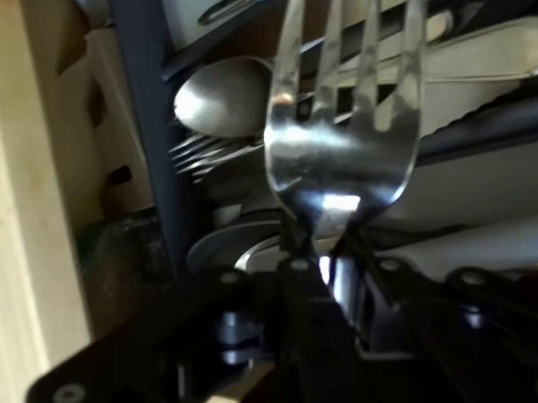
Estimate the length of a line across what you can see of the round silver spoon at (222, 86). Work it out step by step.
Actual size ≈ 5.2 cm
Edge pixels: (214, 136), (228, 58)
Size in the image = sqrt((228 - 214)^2 + (136 - 58)^2) = 79 px
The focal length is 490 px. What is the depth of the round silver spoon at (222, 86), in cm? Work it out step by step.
Distance from the camera = focal length * actual size / size in the image = 490 * 5.2 / 79 = 32.3 cm
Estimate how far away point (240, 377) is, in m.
0.124
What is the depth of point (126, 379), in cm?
8.8
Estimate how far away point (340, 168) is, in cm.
13.9
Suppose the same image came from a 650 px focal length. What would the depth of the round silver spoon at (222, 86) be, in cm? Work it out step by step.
Distance from the camera = focal length * actual size / size in the image = 650 * 5.2 / 79 = 42.8 cm
